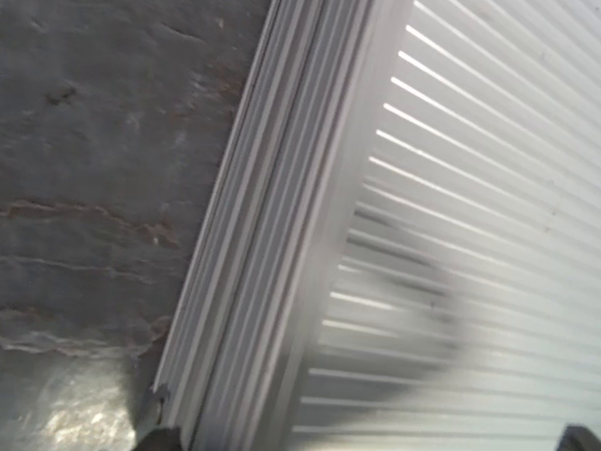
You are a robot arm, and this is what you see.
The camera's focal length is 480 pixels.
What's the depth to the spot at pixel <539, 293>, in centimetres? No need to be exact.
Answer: 12 cm
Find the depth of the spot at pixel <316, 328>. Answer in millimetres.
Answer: 94 mm
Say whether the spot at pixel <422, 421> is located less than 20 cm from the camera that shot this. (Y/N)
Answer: Y
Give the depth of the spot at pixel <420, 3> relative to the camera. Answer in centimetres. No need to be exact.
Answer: 10 cm
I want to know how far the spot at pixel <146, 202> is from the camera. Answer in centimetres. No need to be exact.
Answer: 13 cm
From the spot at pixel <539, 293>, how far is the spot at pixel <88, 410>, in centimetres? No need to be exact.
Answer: 12 cm
